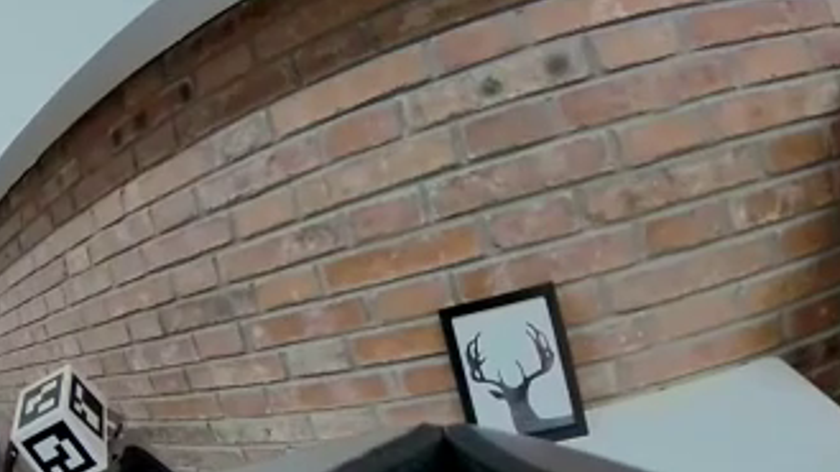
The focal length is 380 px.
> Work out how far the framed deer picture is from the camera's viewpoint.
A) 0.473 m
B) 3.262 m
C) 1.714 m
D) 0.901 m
A)
